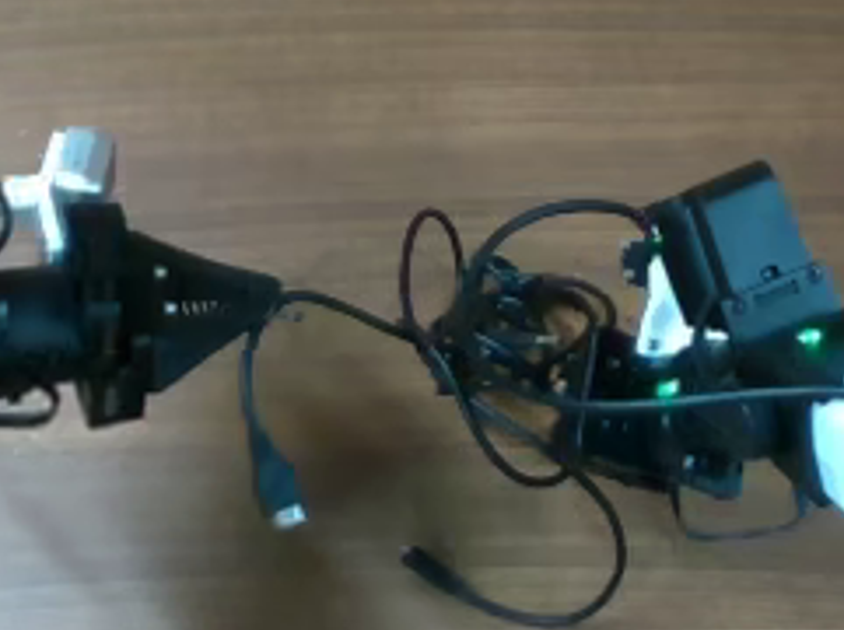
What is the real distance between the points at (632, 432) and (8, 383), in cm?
29.8
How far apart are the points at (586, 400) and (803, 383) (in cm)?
17.8
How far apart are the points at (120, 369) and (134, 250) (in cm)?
5.9
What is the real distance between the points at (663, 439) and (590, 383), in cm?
4.6
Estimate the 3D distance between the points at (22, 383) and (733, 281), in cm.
33.0
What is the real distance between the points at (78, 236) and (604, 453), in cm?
26.7
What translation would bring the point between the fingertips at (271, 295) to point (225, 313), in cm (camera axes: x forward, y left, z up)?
-2.1, 2.0, -1.2
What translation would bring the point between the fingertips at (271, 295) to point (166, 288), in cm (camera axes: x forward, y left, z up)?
-0.4, 5.2, 0.3
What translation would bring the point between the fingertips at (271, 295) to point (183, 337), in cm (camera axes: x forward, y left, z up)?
-4.1, 3.7, -2.6
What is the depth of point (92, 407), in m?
0.778
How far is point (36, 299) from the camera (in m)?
0.735
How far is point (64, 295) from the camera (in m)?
0.739
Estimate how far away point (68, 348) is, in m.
0.742
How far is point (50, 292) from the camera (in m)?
0.738
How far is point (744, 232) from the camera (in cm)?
68.2
